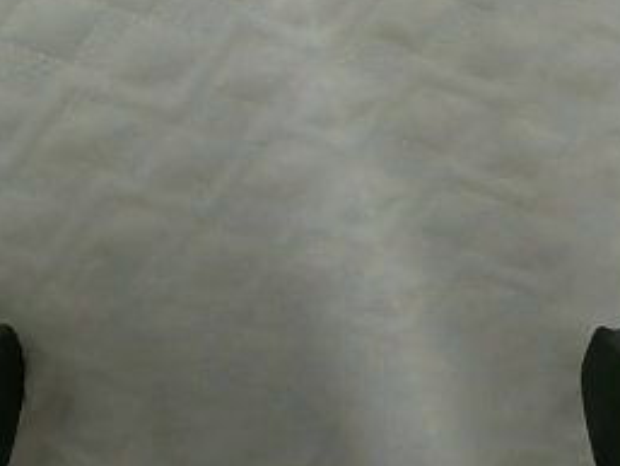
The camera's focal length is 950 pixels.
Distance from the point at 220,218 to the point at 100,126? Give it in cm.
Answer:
2.3 cm
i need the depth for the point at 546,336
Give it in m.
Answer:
0.168 m
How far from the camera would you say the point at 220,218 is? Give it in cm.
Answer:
15.1 cm
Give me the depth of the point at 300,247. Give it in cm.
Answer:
15.6 cm
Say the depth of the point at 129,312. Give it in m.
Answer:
0.150 m
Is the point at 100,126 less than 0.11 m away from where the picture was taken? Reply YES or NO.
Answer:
NO
